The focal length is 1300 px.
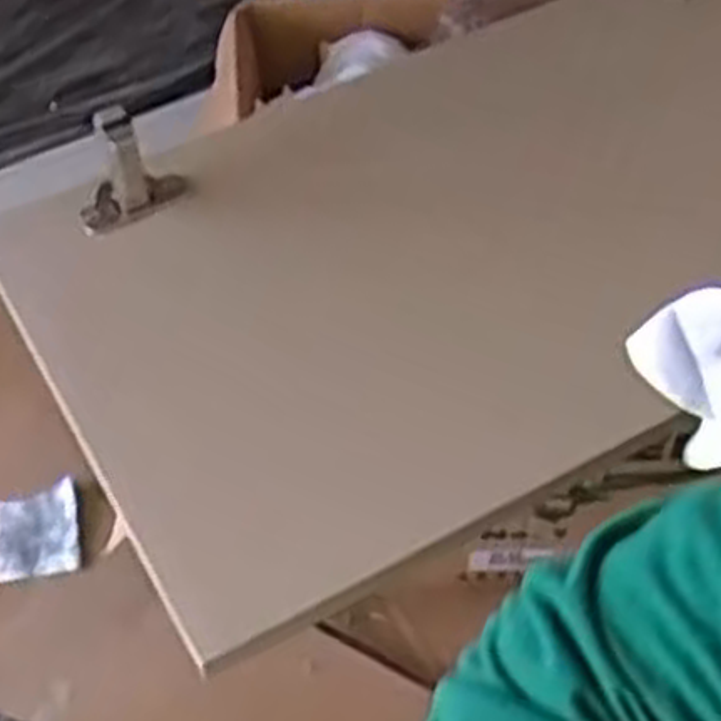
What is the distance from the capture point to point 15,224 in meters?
0.75

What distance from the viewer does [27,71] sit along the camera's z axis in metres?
1.07

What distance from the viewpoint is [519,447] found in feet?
3.37

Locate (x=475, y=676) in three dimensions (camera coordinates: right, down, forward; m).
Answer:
(0.029, 0.080, 0.327)

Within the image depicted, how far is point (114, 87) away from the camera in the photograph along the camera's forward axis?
3.670ft

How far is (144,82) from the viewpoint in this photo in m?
1.12

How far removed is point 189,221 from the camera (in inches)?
31.27

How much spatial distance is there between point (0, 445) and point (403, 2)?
0.41 metres

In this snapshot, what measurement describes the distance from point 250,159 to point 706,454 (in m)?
0.36

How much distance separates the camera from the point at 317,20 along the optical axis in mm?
896

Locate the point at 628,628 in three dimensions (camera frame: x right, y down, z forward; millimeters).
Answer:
(62, 62, 294)

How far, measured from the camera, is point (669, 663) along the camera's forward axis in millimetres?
287

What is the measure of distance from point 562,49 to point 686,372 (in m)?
0.42

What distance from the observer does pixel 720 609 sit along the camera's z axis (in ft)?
0.92

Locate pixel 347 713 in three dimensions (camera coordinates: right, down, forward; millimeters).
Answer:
(-8, 222, 816)

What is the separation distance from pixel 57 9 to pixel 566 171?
0.41m
